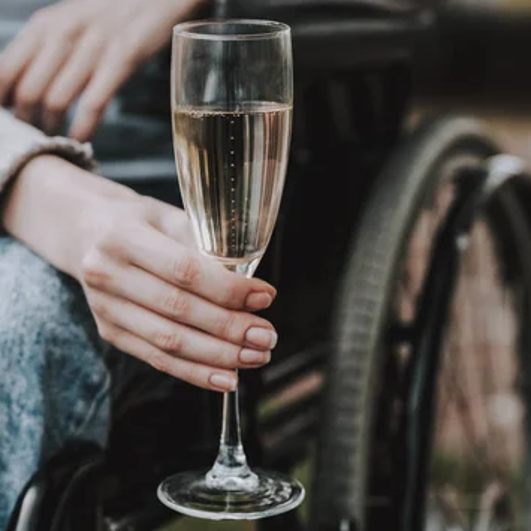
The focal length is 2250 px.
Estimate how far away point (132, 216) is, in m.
1.03
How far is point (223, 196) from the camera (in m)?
0.99
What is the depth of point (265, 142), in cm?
98.6
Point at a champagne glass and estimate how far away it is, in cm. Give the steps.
Pixel: (234, 213)
Edge pixels: (229, 518), (234, 20)
Size in pixels = √((234 − 229)² + (518 − 20)²) = 498 px
Actual size ≈ 22.0 cm
Depth = focal length × actual size / size in pixels = 2250 × 22.0 / 498 = 99.4 cm
